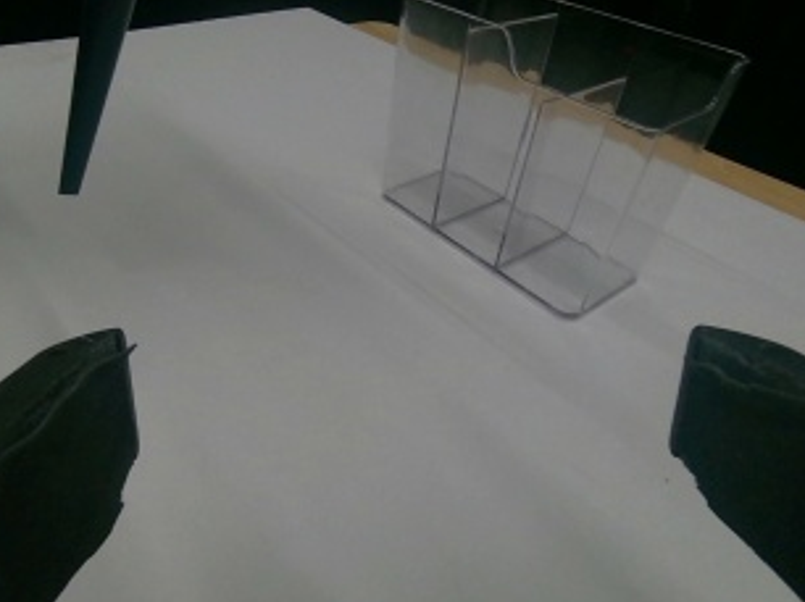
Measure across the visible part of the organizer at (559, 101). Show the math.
Physical size ~ 13.1 cm
Edge pixels: (393, 107), (678, 191)
Size in the image = sqrt((678 - 393)**2 + (191 - 107)**2) = 297 px
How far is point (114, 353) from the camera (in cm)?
8.0
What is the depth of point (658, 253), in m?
0.29
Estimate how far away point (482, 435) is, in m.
0.20
